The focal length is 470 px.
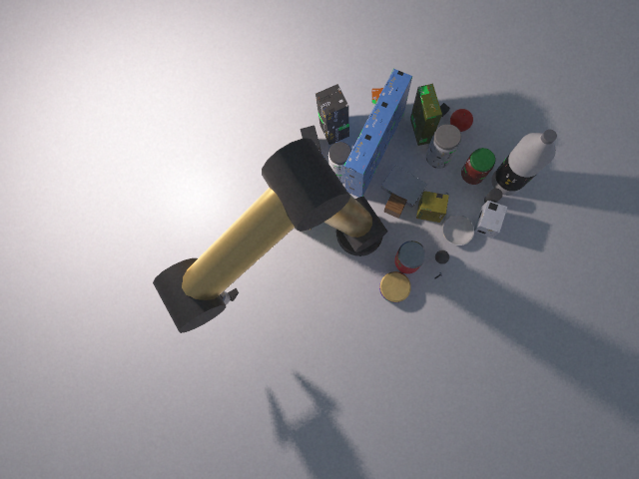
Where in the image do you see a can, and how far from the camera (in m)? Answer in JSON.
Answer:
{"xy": [409, 256], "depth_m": 1.246}

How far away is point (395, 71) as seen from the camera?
1.257m

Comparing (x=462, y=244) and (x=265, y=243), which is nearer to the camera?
(x=265, y=243)

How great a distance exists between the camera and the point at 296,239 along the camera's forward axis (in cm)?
139.0

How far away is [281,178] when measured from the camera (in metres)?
0.735

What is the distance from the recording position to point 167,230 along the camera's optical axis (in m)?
1.424

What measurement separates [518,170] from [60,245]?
4.347ft

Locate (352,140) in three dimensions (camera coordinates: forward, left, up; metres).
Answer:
(1.445, -0.102, 0.302)

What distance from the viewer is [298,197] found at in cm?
72.4

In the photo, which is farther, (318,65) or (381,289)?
(318,65)

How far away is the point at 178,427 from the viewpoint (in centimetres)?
129.9

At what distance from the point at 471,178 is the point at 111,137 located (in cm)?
111.2

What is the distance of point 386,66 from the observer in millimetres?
1490

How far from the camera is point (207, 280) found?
0.869 metres

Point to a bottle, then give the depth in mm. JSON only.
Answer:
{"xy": [525, 162], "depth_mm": 1154}

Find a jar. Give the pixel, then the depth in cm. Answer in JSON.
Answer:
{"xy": [478, 166], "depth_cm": 127.9}

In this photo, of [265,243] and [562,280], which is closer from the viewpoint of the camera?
[265,243]

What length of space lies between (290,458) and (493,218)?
84.7cm

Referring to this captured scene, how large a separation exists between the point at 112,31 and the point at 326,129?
845mm

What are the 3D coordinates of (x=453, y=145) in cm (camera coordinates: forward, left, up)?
(126.3, -35.7, 25.1)

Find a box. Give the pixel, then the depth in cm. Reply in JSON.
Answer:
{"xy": [376, 134], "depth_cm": 122.2}
